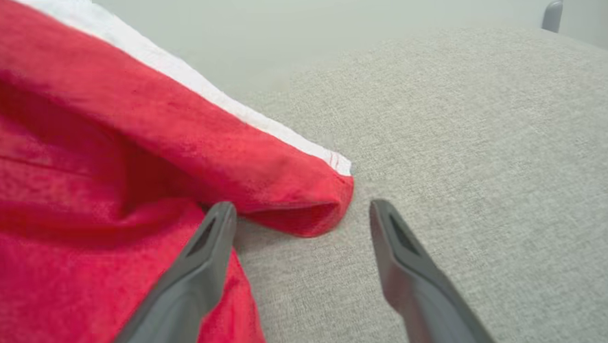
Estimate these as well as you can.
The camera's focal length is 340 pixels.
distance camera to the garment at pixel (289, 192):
0.19 m
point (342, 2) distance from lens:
0.68 m
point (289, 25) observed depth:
0.68 m
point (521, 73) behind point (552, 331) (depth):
0.16 m
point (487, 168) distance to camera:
0.22 m
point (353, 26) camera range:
0.71 m
